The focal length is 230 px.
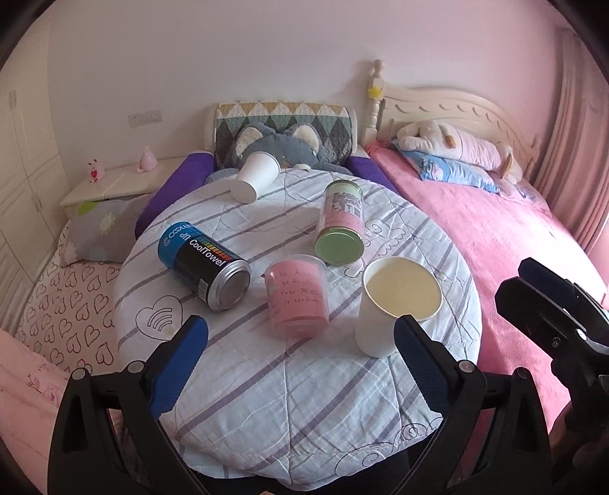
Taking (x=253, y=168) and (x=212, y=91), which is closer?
(x=253, y=168)

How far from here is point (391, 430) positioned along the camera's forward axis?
157mm

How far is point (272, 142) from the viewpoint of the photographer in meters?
0.92

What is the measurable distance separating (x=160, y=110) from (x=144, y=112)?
0.12m

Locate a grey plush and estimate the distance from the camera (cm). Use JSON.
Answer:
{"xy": [278, 147], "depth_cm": 91.7}

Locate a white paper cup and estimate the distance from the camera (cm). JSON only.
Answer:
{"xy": [396, 305], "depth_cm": 19.3}

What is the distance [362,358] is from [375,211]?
0.29 m

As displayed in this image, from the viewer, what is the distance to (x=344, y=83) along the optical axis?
100.4 centimetres

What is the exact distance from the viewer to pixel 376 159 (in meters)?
1.08

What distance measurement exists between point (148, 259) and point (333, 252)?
266 mm

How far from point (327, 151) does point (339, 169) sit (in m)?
0.18

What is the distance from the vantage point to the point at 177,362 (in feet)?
0.25

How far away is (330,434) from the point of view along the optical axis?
0.16 meters

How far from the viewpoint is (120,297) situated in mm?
243

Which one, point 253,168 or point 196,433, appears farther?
point 253,168

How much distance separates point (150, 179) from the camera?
40.03 inches

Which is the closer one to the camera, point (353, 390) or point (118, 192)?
point (353, 390)

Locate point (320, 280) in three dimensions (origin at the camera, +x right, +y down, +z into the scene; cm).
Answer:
(2.2, 3.0, 23.4)

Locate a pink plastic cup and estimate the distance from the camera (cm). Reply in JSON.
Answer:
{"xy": [297, 297], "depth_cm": 21.1}

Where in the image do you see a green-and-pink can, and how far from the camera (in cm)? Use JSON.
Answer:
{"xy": [341, 225], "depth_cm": 28.0}

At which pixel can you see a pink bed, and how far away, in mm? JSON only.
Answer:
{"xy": [495, 244], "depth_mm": 631}

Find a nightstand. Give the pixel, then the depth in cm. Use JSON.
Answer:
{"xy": [114, 187], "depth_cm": 97.6}

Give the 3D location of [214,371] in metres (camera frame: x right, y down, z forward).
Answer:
(-0.082, 0.117, 0.194)
